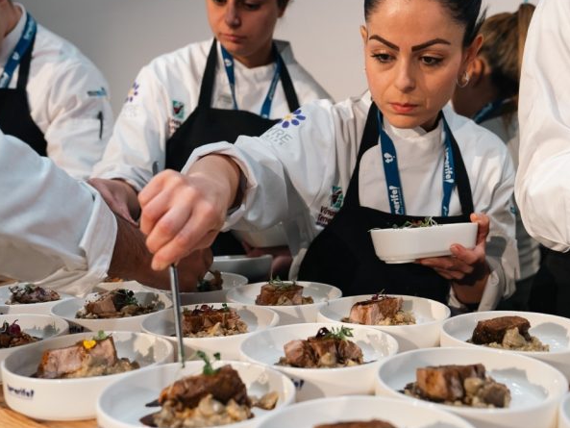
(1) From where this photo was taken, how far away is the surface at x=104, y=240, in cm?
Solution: ~91.4 centimeters
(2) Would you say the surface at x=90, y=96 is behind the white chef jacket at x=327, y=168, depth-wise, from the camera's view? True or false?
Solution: True
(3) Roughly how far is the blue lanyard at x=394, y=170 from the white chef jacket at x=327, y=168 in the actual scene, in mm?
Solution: ~105 millimeters
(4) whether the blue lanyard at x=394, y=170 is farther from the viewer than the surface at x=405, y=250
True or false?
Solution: True
